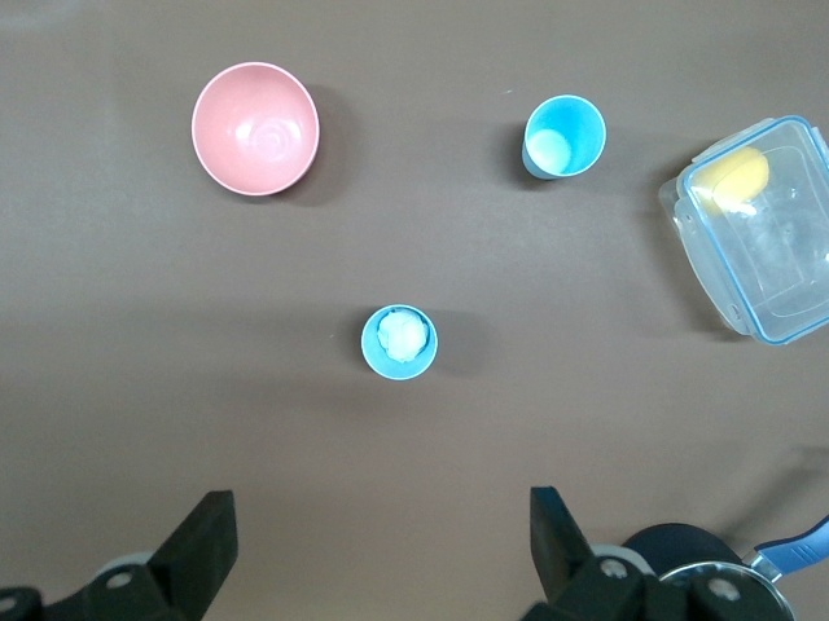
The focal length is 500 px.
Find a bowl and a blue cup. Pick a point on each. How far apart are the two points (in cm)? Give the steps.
Bowl: pixel (254, 113), depth ≈ 55.0 cm
Blue cup: pixel (565, 135), depth ≈ 54.5 cm
Difference across the image ≈ 34.2 cm
Depth difference = 55.0 − 54.5 = 0.5 cm
Straight-line distance = √(difference across the image² + depth difference²) = √(34.2² + 0.5²) = 34.2 cm
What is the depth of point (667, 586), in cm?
10.5
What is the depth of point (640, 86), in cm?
54.4
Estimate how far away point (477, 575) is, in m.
0.610
